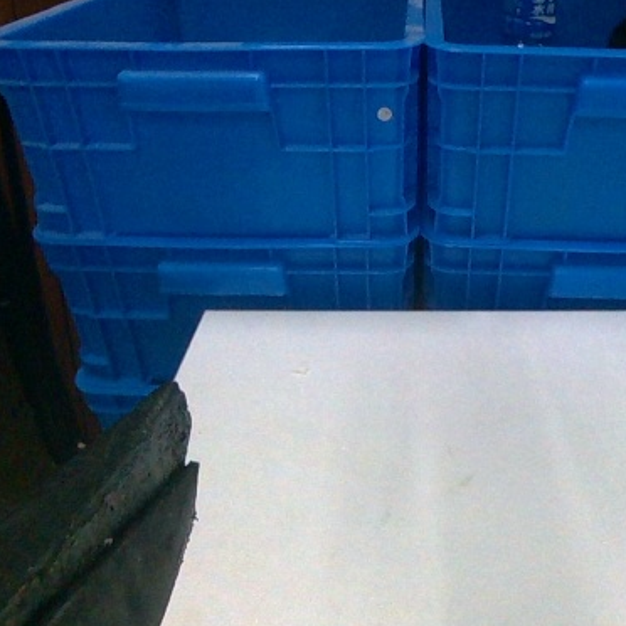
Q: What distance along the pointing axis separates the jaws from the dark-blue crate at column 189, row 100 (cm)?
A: 38.2 centimetres
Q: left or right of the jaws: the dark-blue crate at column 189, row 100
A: left
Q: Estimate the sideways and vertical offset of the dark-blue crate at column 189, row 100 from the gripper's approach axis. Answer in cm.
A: left by 16.2 centimetres; down by 7.5 centimetres
